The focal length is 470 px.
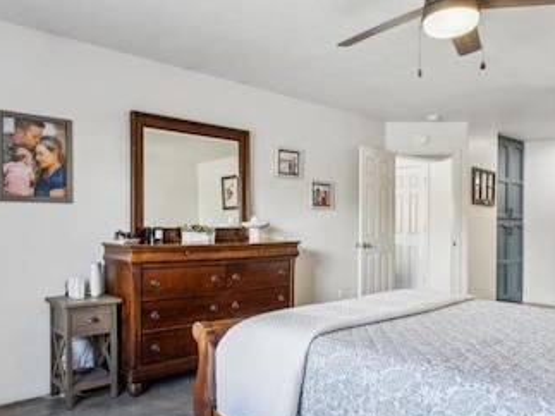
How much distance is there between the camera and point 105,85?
3430mm

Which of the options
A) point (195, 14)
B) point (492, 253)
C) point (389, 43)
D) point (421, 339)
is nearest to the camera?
point (421, 339)

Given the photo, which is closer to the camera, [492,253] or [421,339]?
[421,339]

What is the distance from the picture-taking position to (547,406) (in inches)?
46.7

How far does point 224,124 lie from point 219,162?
36cm

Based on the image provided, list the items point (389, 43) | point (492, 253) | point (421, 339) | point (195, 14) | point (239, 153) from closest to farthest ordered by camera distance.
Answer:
point (421, 339)
point (195, 14)
point (389, 43)
point (239, 153)
point (492, 253)

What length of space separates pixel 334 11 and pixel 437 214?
4.03 metres

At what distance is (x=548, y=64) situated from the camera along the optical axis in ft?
12.9

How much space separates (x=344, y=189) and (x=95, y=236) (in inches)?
115

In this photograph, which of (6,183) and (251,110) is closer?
(6,183)

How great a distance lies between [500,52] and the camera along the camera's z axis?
365 centimetres

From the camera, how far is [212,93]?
4115 mm

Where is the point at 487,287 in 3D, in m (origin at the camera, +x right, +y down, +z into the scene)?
(2.81, 1.09, 6.55)

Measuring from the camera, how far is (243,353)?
182 cm

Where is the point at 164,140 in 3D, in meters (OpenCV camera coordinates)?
(-0.92, -0.54, 3.72)

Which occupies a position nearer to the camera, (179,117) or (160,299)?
(160,299)

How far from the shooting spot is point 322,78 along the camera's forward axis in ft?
13.7

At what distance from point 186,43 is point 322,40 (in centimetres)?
96

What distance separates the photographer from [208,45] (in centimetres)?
340

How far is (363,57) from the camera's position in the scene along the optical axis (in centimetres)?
368

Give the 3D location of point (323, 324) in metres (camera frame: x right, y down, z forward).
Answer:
(0.18, 0.46, 1.86)

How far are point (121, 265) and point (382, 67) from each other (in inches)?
101

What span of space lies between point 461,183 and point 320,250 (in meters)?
2.04
